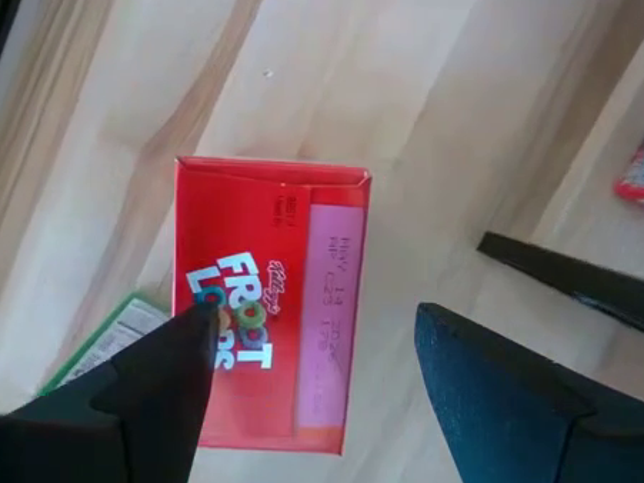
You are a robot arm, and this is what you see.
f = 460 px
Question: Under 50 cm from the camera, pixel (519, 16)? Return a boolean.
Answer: True

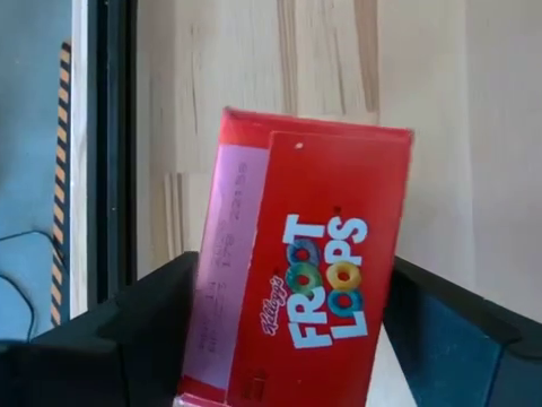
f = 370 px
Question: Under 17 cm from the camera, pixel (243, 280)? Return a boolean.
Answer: True

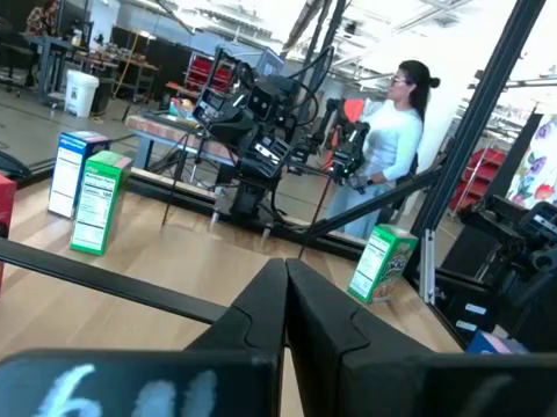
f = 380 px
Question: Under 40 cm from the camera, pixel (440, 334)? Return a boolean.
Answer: False

